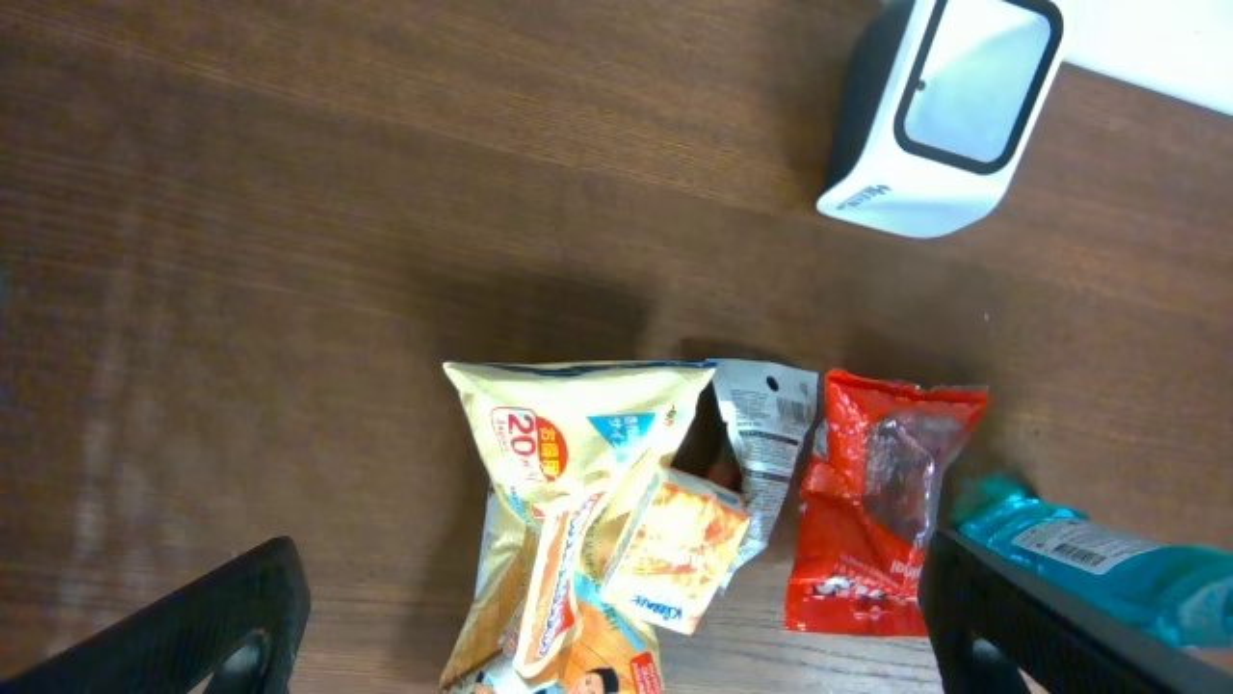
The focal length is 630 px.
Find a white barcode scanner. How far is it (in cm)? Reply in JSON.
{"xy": [952, 68], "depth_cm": 31.6}
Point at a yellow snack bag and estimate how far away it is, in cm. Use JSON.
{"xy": [675, 558], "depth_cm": 31.2}
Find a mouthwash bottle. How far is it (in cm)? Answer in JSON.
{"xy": [1158, 585], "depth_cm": 28.9}
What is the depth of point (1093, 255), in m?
0.429
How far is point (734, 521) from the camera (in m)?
0.304
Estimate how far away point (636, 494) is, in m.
0.304
